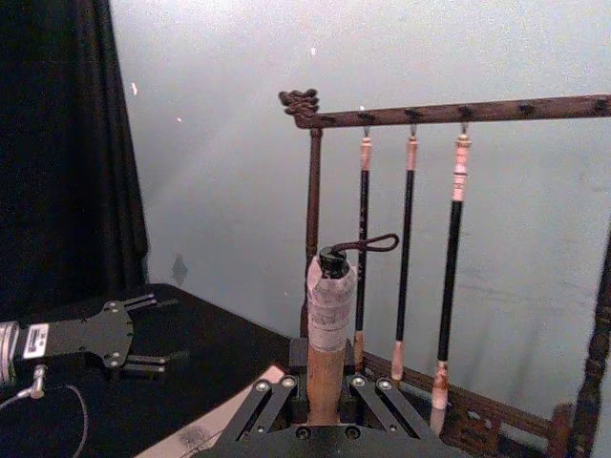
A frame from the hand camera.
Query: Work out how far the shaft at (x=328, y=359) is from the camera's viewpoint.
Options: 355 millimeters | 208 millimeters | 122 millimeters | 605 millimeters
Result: 122 millimeters
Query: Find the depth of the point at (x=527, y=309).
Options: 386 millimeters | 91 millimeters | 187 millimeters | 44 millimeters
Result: 386 millimeters
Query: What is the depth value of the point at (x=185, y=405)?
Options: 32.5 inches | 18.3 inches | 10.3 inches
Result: 18.3 inches
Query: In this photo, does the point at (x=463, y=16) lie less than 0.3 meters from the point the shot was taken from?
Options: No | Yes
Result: No
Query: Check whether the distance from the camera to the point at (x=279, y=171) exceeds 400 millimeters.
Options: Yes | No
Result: Yes
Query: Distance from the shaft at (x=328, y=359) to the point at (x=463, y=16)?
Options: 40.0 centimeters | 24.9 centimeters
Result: 40.0 centimeters
